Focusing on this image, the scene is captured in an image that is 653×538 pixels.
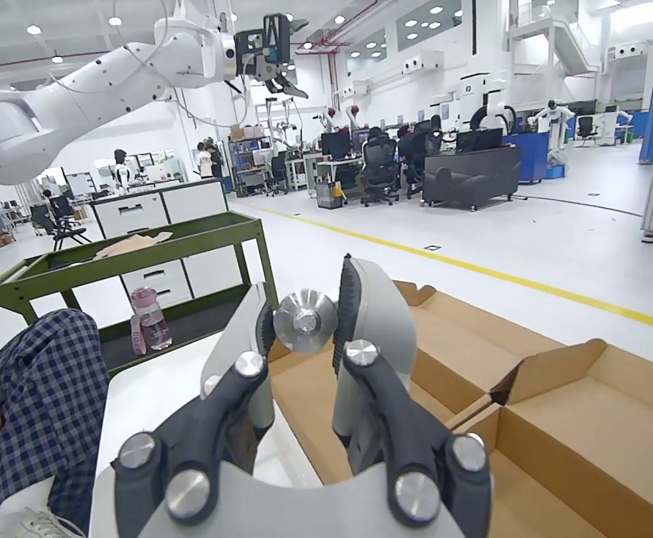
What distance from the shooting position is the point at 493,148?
3797 millimetres

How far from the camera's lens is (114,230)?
5.368 feet

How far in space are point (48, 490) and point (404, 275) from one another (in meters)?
2.085

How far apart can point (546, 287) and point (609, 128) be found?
6650mm

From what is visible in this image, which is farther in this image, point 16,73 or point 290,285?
point 16,73

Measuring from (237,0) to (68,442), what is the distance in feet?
21.715

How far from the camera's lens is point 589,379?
1.364ft

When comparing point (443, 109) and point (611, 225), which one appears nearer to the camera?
point (611, 225)

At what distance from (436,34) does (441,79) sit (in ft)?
2.842

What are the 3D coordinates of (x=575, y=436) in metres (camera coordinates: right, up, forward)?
(0.249, -0.167, 0.290)

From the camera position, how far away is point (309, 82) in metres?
6.925

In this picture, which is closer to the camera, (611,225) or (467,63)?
(611,225)

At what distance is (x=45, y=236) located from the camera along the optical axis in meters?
4.710

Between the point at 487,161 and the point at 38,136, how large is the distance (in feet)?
13.173

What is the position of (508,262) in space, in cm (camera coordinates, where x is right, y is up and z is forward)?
(129.5, 4.1, 221.9)

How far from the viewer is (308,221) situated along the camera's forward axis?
4261mm

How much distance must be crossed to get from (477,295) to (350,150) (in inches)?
148.90

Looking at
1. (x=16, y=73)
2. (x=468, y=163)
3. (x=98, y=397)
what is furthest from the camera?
(x=16, y=73)

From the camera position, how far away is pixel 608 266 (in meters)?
1.991

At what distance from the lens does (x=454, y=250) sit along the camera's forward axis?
8.502 feet

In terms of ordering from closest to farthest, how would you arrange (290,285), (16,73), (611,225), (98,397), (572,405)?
1. (572,405)
2. (98,397)
3. (290,285)
4. (611,225)
5. (16,73)

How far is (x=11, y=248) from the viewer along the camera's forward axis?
173.38 inches

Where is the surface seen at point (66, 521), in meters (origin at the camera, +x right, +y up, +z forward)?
(-0.421, -0.407, 0.425)
